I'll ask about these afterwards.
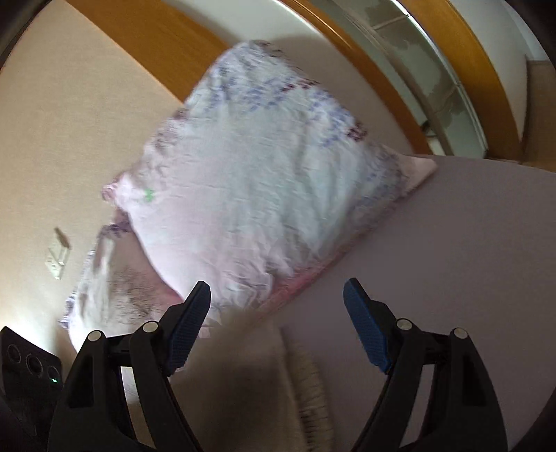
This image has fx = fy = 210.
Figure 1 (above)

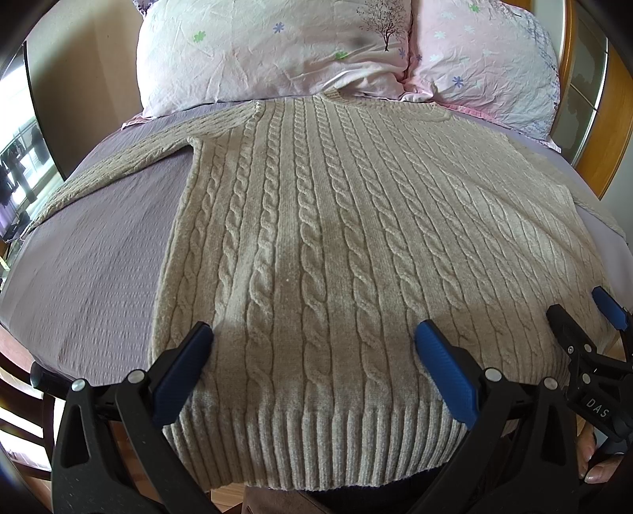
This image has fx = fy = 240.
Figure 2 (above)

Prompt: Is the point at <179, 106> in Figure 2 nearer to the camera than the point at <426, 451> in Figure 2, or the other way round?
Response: the point at <426, 451> in Figure 2

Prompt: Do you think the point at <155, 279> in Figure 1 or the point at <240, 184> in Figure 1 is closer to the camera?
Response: the point at <240, 184> in Figure 1

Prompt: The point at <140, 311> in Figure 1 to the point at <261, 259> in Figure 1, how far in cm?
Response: 25.7 cm

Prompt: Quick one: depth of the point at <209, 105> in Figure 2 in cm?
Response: 34.0 cm

